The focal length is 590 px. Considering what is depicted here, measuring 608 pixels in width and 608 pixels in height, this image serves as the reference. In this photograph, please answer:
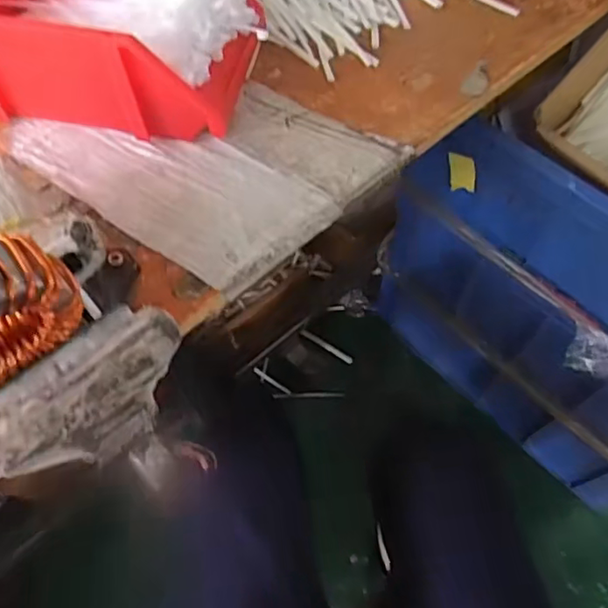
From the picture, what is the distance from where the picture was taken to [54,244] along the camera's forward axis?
319 mm

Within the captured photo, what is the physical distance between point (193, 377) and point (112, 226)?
0.607 metres

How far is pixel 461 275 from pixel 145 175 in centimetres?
56.1

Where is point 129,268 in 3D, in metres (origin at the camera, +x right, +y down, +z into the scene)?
(-0.133, -0.028, 0.447)

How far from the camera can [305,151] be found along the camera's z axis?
50.6 cm

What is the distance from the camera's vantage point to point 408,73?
0.541 m

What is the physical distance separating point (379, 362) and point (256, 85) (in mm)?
756

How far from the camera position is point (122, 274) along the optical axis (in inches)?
17.51

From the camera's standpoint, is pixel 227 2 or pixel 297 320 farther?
pixel 297 320

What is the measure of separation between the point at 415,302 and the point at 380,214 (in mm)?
198

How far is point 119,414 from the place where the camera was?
0.993 feet

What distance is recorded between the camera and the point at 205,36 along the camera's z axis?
17.36 inches

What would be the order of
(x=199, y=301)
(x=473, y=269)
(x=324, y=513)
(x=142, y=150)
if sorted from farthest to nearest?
(x=324, y=513)
(x=473, y=269)
(x=142, y=150)
(x=199, y=301)

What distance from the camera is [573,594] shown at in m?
1.054

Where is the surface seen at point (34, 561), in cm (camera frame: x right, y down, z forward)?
(-46.1, 43.7, 104.7)

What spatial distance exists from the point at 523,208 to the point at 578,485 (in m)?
0.644

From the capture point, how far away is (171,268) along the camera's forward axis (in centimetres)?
46.2

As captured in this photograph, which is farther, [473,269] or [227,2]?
[473,269]

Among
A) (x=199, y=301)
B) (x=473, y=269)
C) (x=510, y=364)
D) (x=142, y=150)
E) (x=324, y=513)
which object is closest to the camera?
(x=199, y=301)

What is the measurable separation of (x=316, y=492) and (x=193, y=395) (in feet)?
1.026

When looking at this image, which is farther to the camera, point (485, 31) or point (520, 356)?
point (520, 356)

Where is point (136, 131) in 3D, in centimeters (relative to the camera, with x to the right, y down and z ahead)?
(-14.3, -14.7, 49.0)

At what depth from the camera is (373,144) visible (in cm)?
50.7
